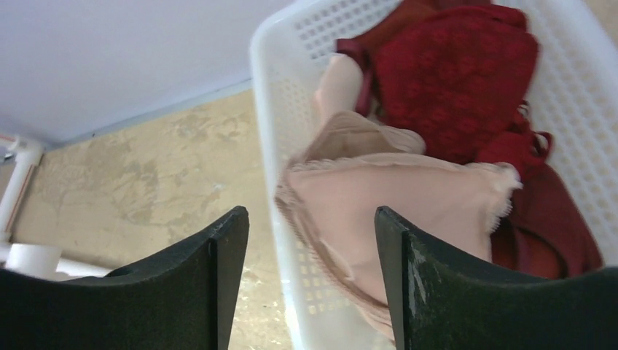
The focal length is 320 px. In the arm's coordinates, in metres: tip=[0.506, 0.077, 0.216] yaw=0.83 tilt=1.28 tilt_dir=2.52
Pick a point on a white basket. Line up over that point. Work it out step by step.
White basket: pixel (573, 102)
Spot straight below the gripper: (357, 240)
Gap right in the picture: about 0.162 m
Gap up in the picture: about 0.100 m
Picture right, in the arm's axes = (cos(yaw), sin(yaw)) = (cos(0.83), sin(0.83)) = (0.675, 0.738)
Picture up, in the arm's axes = (-sin(yaw), cos(yaw)) = (-0.738, 0.675)
Move = gap right * picture right + gap up * picture up = 0.162 * (0.675, 0.738) + 0.100 * (-0.738, 0.675) = (0.036, 0.187) m
New position = tip + move = (0.506, 0.077) + (0.036, 0.187) = (0.542, 0.264) m
Length of the move = sqrt(0.036^2 + 0.187^2) = 0.190 m
Already lined up (within 0.02 m)? 0.190 >= 0.02, so no
